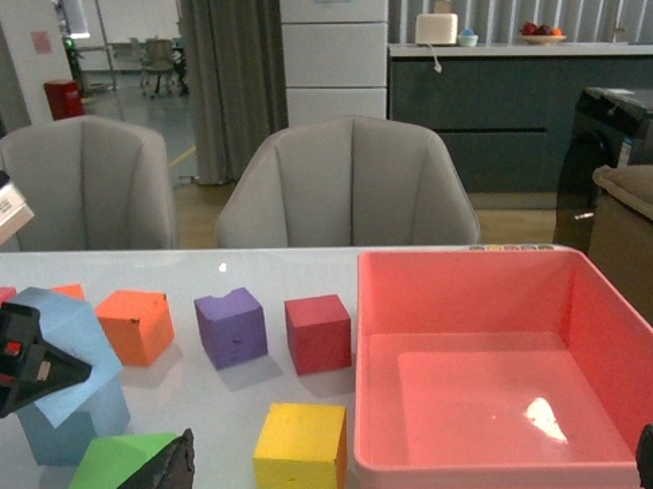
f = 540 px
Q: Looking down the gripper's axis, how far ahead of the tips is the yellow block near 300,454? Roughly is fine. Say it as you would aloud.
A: Two hundred three millimetres
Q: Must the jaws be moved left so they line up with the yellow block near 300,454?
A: Yes
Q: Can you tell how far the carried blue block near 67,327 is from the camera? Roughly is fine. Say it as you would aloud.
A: Three hundred eighty-three millimetres
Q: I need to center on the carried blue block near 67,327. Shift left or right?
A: Left
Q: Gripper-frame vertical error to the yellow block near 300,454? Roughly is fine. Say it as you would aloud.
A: Down by one hundred ninety-eight millimetres
